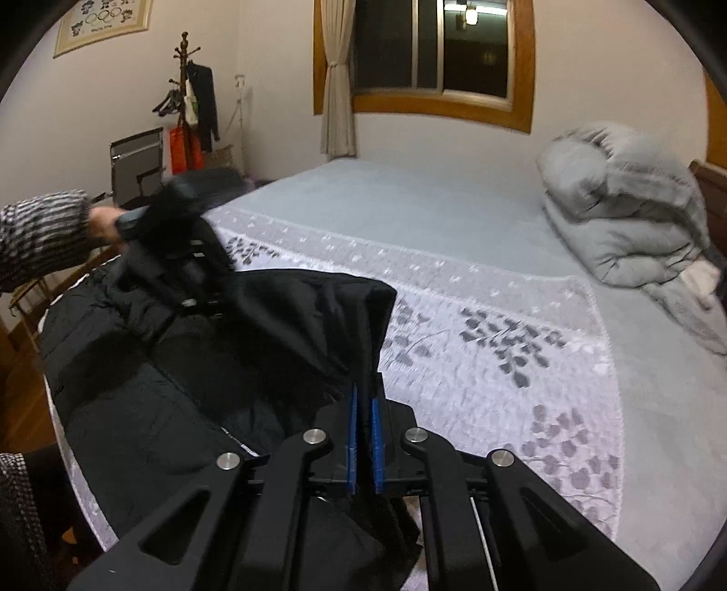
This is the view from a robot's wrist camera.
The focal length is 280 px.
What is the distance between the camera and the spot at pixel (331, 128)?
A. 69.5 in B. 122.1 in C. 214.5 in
A
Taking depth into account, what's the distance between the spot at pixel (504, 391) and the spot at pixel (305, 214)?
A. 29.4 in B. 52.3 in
A
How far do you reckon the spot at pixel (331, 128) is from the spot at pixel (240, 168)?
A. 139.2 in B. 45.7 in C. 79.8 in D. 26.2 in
B
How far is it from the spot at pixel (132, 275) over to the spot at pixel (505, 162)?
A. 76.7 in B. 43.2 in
A
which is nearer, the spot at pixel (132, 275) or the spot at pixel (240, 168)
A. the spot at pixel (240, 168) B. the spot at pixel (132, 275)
B
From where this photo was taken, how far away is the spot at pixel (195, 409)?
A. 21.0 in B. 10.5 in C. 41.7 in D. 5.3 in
B
